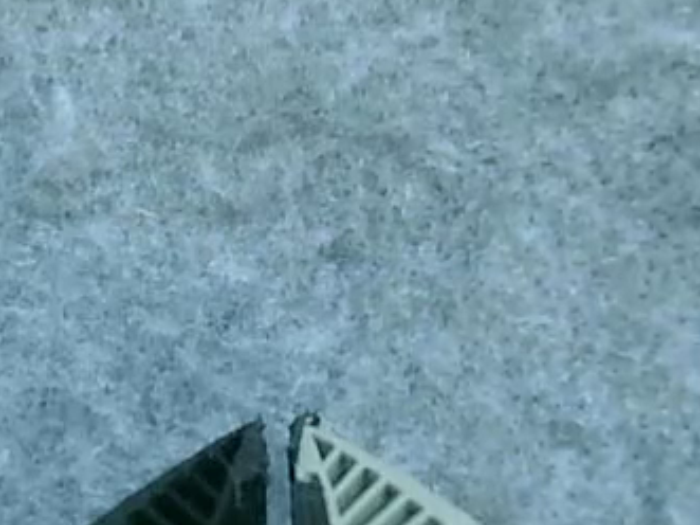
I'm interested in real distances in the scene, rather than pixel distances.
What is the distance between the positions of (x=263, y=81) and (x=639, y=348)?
6.5cm

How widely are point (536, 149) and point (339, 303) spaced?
0.117ft

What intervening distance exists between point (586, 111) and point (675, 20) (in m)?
0.018

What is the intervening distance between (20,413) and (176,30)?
60mm

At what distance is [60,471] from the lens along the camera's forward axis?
13.3cm

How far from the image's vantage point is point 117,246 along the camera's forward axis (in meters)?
0.136

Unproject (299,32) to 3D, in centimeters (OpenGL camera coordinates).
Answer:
(-0.7, 3.3, -14.0)

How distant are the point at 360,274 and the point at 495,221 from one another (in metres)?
0.021

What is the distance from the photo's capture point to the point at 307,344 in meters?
0.135

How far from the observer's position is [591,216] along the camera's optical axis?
0.448ft

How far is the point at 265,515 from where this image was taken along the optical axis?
122 mm

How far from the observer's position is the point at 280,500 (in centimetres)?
13.2

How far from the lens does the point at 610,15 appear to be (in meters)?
0.140

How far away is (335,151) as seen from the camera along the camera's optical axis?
13.8cm

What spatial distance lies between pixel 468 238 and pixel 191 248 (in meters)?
0.040

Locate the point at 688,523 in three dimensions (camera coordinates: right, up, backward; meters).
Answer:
(0.046, -0.036, -0.131)

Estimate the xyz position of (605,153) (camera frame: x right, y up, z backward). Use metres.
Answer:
(0.036, 0.015, -0.138)

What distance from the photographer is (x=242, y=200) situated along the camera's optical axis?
0.137 metres
